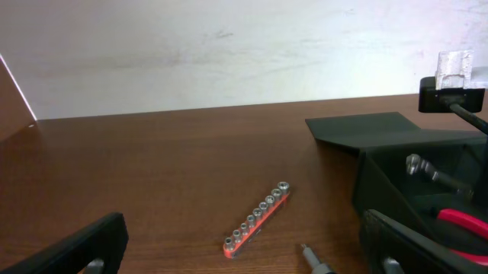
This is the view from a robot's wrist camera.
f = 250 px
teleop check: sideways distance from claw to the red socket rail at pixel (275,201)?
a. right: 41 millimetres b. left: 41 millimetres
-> a
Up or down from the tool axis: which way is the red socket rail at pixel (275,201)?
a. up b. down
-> b
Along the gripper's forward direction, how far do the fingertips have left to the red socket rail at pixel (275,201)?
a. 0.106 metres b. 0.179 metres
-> b
